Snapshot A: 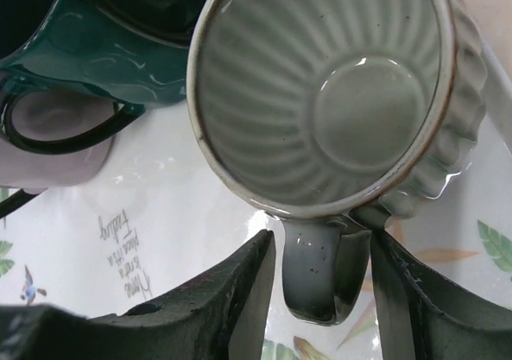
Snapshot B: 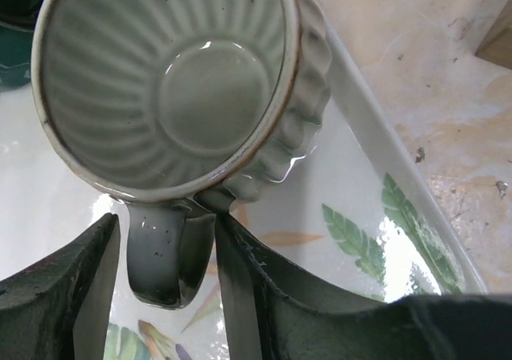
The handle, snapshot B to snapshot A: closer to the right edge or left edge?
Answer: right edge
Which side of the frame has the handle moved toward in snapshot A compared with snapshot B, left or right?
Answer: right
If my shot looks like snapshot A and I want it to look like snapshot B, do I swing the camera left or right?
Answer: right
